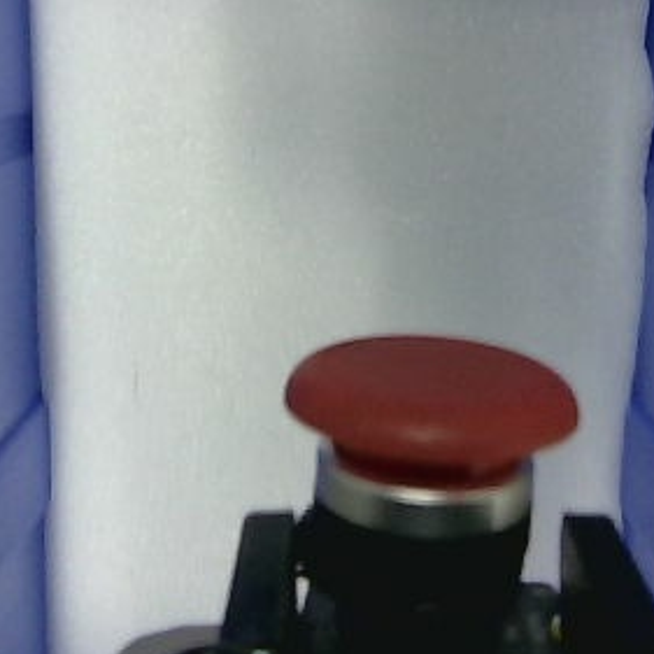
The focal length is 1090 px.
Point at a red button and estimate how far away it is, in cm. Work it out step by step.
Pixel: (424, 410)
Edge pixels: (288, 401), (576, 423)
Apparent size = √((576 − 288)² + (423 − 401)²) = 289 px
Physical size ≈ 4.0 cm
Distance from the camera = focal length × physical size / apparent size = 1090 × 4.0 / 289 = 15.1 cm
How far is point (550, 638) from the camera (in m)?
0.14
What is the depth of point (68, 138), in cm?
30.3
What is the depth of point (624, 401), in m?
0.32
